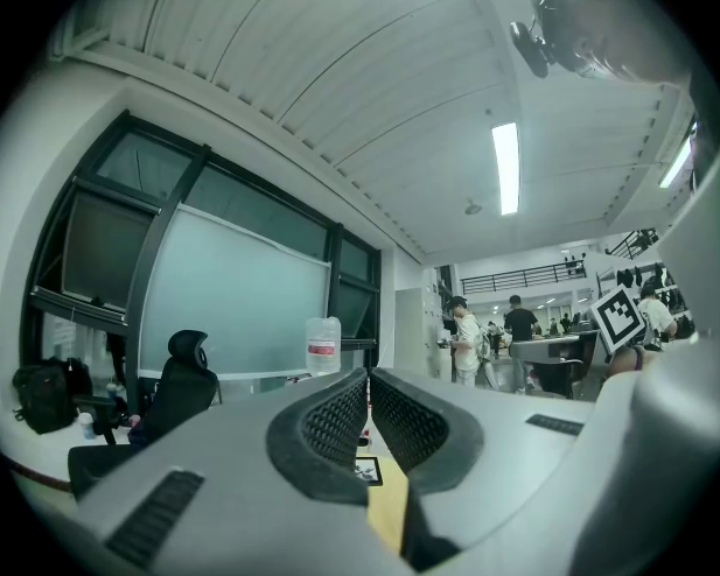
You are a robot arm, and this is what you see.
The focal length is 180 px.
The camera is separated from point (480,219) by 2.22 m.
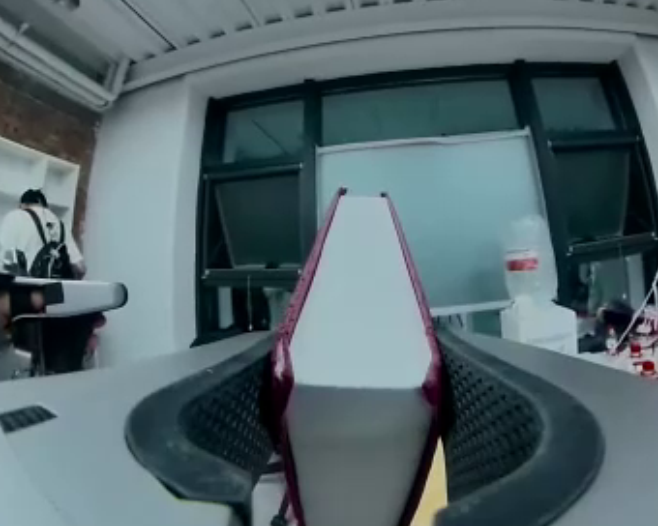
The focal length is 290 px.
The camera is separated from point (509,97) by 1.72 m.
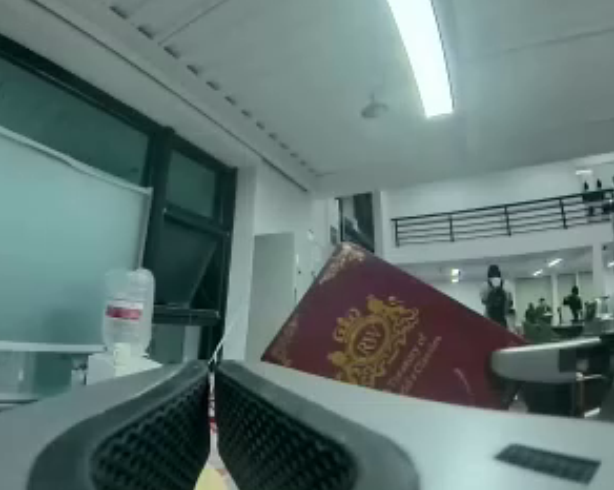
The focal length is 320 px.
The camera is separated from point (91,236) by 1.72 m.
